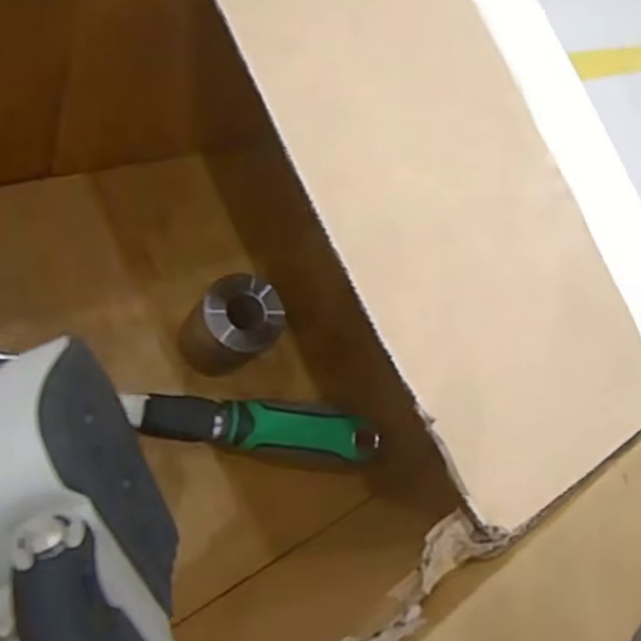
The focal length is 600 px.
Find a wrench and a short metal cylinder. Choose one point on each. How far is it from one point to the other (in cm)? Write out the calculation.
Wrench: pixel (259, 430), depth ≈ 29.5 cm
Short metal cylinder: pixel (231, 324), depth ≈ 27.4 cm
Gap in the image plane ≈ 5.2 cm
Depth gap = 29.5 − 27.4 = 2.1 cm
Distance = √(gap in the image plane² + depth gap²) = √(5.2² + 2.1²) = 5.6 cm
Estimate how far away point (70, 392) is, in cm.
9.8
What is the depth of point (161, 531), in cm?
10.3
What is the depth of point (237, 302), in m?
0.280
